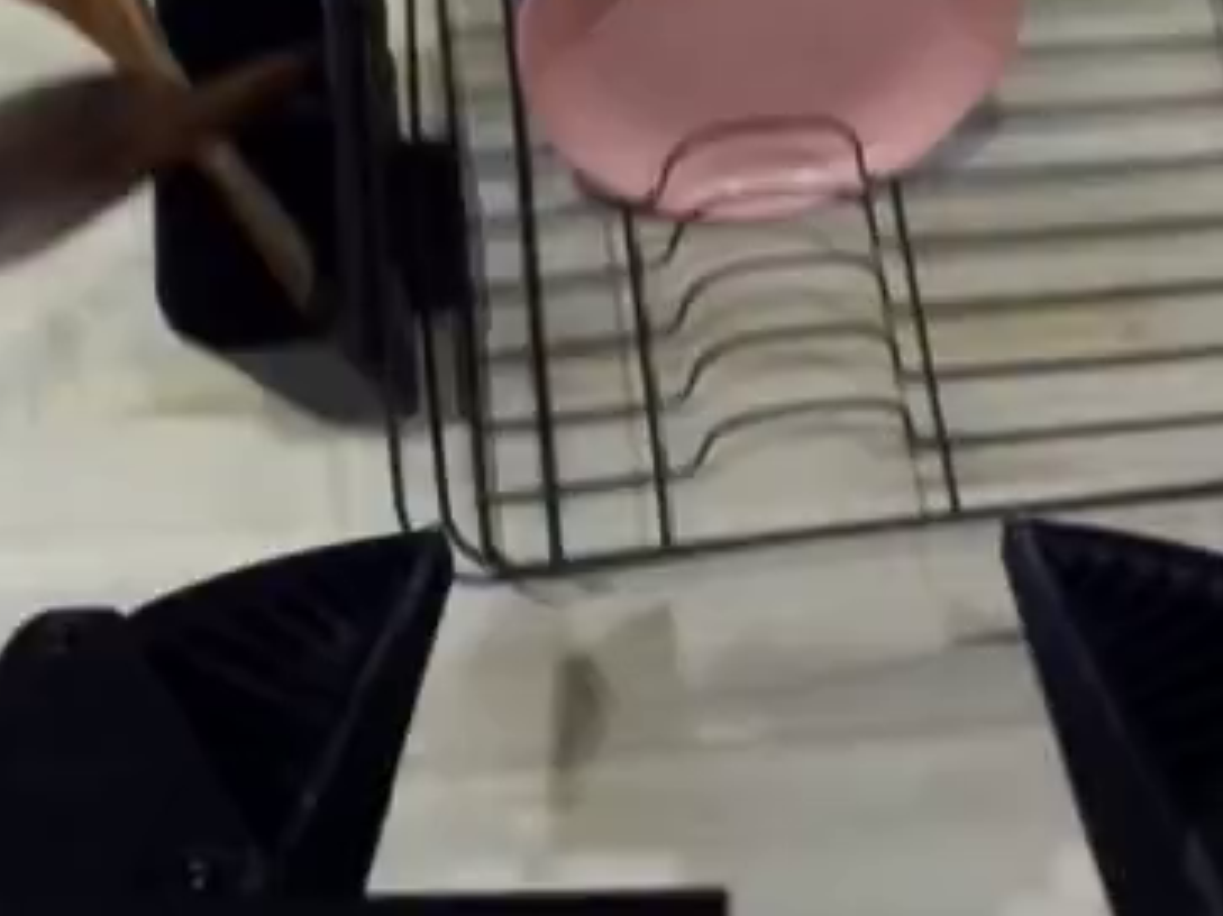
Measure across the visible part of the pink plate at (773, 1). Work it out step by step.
Physical size ≈ 17.4 cm
Edges: (520, 31), (1015, 31)
Size in pixels = 1015 - 520 = 495 px
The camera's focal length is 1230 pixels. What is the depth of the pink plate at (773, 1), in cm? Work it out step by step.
Distance from the camera = focal length × physical size / size in pixels = 1230 × 17.4 / 495 = 43.2 cm
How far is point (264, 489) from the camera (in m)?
0.461
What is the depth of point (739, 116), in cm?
46.6
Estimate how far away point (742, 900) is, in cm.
43.6
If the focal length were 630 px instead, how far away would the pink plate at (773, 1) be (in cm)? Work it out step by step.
Distance from the camera = focal length × physical size / size in pixels = 630 × 17.4 / 495 = 22.1 cm
